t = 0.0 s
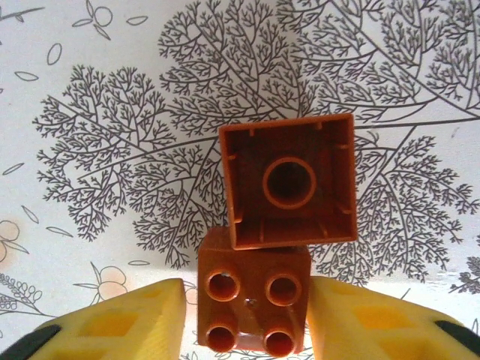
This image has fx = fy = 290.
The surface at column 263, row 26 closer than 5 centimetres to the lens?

no

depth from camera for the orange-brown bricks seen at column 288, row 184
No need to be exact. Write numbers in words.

eight centimetres

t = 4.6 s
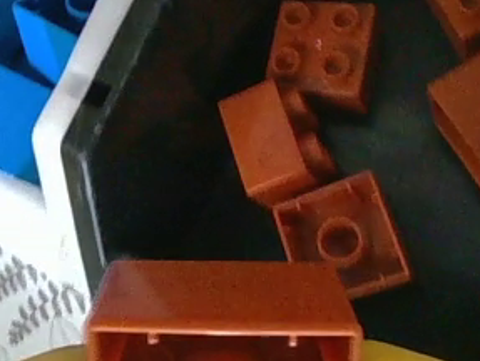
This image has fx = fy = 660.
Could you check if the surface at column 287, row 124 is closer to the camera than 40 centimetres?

yes

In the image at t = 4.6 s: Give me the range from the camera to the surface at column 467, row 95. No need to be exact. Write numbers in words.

eighteen centimetres

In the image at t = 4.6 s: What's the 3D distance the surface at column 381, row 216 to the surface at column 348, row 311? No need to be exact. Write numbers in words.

eleven centimetres

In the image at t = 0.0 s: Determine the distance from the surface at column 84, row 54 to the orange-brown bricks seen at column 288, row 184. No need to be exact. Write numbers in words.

eight centimetres

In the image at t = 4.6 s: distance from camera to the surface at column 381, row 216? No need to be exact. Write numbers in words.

nineteen centimetres

